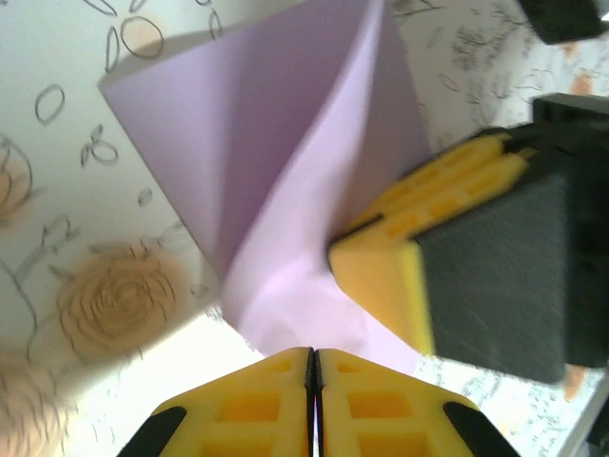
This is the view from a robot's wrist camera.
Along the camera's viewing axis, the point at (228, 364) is 11.4 cm out.
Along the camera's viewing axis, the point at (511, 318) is 9.1 cm out.
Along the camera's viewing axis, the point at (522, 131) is 11.3 cm out.
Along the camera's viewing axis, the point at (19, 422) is 8.6 cm out.
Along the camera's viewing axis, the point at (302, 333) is 12.7 cm out.
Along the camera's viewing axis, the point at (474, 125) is 16.3 cm out.
